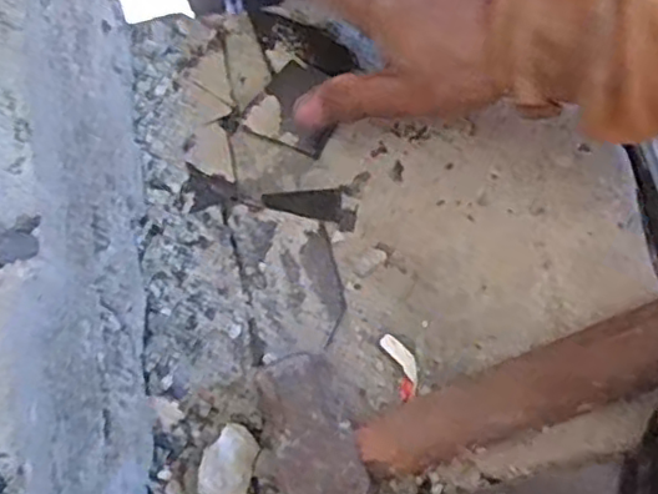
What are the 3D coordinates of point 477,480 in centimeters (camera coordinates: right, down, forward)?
(7.1, 11.0, 36.8)

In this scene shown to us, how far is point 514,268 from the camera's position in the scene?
0.395 meters

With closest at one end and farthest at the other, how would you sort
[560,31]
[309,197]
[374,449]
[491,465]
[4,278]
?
[4,278] < [560,31] < [374,449] < [491,465] < [309,197]

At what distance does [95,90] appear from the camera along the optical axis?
13.32 inches

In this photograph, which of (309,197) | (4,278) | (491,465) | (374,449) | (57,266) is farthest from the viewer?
(309,197)

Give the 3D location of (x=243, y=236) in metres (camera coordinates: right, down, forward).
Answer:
(-0.045, -0.006, 0.398)

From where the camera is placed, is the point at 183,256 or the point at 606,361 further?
the point at 183,256

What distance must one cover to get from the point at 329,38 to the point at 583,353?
223mm

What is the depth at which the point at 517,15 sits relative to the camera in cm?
31.6

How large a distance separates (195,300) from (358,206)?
10.0cm

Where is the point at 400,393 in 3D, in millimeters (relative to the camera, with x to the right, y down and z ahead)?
(36, 71, 377)

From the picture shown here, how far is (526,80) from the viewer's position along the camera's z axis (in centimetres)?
31.6

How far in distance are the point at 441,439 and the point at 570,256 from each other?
0.125 meters

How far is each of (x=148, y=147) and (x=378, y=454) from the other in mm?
202

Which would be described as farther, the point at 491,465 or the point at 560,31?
the point at 491,465

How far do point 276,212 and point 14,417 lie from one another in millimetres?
205

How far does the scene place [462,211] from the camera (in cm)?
40.5

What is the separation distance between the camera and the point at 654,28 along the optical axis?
0.290m

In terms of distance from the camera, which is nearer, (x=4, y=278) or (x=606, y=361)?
(x=4, y=278)

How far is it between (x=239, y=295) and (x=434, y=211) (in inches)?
4.46

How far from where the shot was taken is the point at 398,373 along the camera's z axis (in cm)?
38.2

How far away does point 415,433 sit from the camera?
340mm

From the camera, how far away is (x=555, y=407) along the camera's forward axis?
34.2 cm
